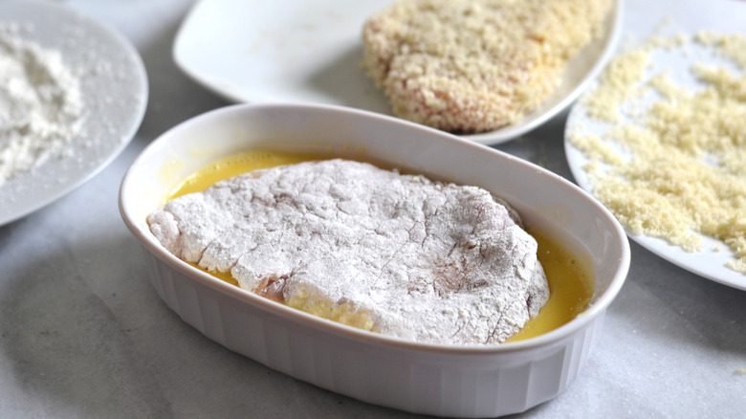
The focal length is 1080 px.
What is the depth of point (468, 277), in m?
0.368
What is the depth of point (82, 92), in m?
0.493
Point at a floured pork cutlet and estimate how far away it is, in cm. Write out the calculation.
Position in the image: (366, 248)
Edge pixels: (157, 210), (547, 285)
Size in pixels = √((547 − 157)² + (285 − 210)²) = 397 px
True size ≈ 14.0 cm
Depth = focal length × true size / size in pixels = 1080 × 14.0 / 397 = 38.1 cm
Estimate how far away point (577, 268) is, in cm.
38.4
